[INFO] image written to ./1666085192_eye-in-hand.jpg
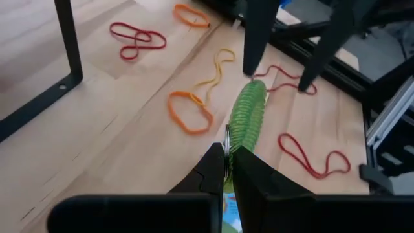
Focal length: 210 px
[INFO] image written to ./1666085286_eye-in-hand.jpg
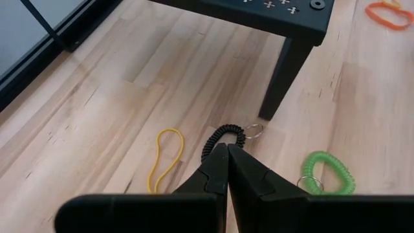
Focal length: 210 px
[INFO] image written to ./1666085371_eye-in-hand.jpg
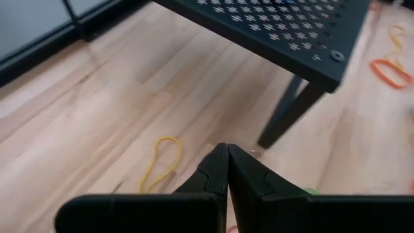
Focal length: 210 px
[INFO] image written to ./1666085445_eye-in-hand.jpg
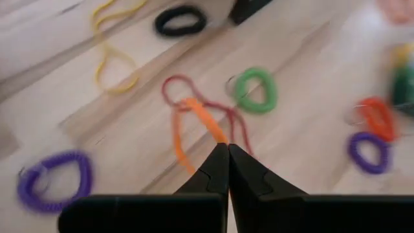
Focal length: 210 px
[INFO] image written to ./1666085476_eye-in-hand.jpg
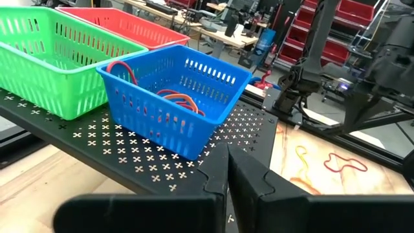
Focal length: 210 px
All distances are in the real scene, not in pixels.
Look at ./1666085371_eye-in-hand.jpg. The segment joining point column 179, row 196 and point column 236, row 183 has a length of 4.9 centimeters.
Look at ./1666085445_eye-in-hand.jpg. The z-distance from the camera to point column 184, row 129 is 20.4 centimeters.
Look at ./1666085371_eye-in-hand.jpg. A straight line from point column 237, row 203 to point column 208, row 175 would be 2.2 centimeters long.
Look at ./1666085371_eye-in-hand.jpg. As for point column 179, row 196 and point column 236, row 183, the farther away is point column 236, row 183.
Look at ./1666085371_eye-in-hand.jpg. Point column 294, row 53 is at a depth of 14.7 centimeters.
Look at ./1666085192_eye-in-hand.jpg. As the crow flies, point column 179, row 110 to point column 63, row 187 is 14.0 centimeters.
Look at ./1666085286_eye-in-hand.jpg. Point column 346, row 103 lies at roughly 25.8 centimeters from the camera.
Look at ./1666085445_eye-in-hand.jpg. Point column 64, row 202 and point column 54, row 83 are 10.4 centimeters apart.
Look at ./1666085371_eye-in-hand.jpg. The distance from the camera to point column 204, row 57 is 32.5 centimeters.
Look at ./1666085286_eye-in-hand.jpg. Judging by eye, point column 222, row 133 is 24.2 centimeters from the camera.
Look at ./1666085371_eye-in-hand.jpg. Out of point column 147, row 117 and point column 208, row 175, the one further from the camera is point column 147, row 117.
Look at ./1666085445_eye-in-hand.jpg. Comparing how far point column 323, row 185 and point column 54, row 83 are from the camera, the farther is point column 323, row 185.
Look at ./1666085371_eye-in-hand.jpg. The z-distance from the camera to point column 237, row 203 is 8.2 centimeters.
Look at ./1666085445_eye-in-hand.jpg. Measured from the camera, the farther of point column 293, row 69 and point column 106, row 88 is point column 293, row 69.
